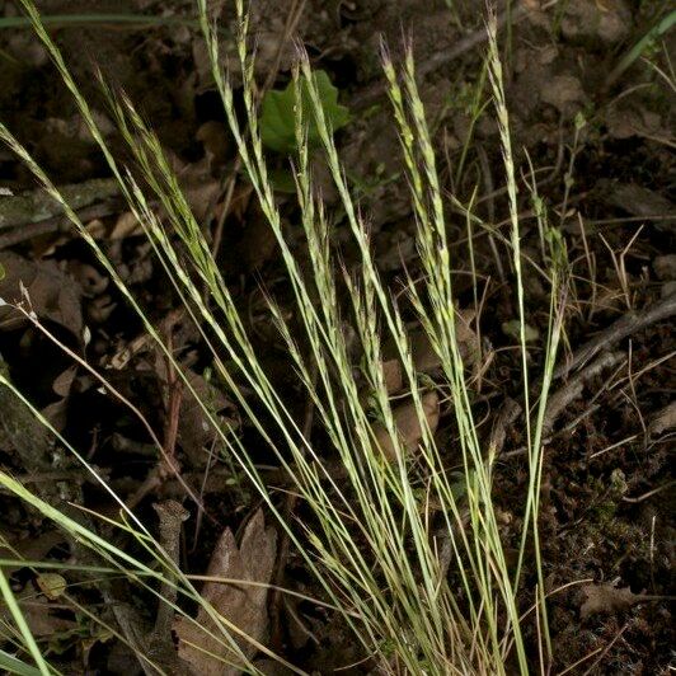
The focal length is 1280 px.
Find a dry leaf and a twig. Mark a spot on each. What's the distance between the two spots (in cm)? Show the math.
Dry leaf: at (231, 601), depth ≈ 37.6 cm
Twig: at (168, 587), depth ≈ 36.9 cm
Difference across the image ≈ 1.9 cm
Depth difference = 37.6 - 36.9 = 0.7 cm
Straight-line distance = √(difference across the image² + depth difference²) = √(1.9² + 0.7²) = 2.0 cm
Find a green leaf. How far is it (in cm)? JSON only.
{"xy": [287, 113], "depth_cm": 42.5}
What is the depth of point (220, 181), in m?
0.430
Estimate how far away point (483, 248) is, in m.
0.433
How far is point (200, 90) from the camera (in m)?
0.449
